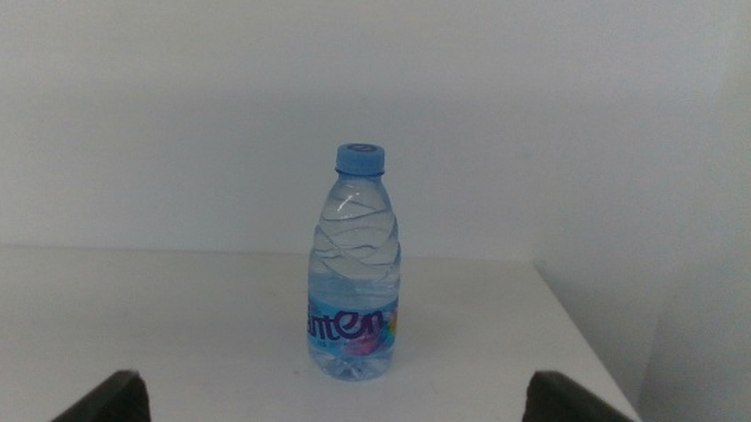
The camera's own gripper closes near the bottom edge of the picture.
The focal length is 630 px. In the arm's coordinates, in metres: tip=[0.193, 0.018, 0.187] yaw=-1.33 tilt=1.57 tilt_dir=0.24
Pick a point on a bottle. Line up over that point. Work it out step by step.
Bottle: at (351, 272)
Where the gripper would land: below the picture
Offset right in the picture ~ 0.026 m
Offset up in the picture ~ 0.299 m
Picture right, in the arm's axes = (cos(yaw), sin(yaw)) = (cos(-1.33), sin(-1.33)) = (0.238, -0.971)
Picture up, in the arm's axes = (-sin(yaw), cos(yaw)) = (0.971, 0.238)
Move = offset right * picture right + offset up * picture up = 0.026 * (0.238, -0.971) + 0.299 * (0.971, 0.238) = (0.297, 0.046) m
Goal = tip + move = (0.193, 0.018) + (0.297, 0.046) = (0.490, 0.064) m
Length of the move = sqrt(0.297**2 + 0.046**2) = 0.301 m
Lined up already (within 0.02 m)? 0.301 >= 0.02, so no
